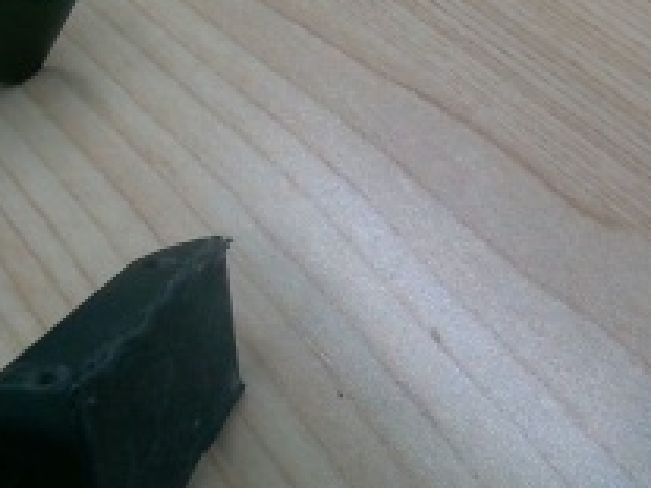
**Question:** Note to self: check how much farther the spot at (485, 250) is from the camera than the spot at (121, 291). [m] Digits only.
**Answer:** 0.025

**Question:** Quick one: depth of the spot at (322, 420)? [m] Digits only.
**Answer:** 0.099

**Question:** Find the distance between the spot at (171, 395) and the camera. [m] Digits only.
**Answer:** 0.080

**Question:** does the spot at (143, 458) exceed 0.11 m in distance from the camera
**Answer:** nope

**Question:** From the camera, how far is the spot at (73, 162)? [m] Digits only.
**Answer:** 0.128

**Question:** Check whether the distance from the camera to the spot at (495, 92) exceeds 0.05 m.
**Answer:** yep

